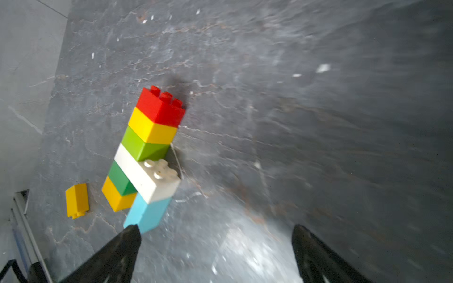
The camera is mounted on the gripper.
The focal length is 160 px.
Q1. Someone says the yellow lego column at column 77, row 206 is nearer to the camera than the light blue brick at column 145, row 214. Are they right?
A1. no

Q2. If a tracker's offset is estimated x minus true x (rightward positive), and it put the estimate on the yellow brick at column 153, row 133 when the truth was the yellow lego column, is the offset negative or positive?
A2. positive

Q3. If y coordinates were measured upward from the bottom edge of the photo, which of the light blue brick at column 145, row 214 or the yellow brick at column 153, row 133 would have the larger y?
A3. the yellow brick

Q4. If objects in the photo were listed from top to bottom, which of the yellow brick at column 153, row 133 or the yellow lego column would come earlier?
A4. the yellow brick

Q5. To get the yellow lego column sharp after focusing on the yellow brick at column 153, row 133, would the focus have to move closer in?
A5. no

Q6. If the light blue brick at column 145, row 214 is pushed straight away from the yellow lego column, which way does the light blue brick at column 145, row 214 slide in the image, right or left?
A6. right

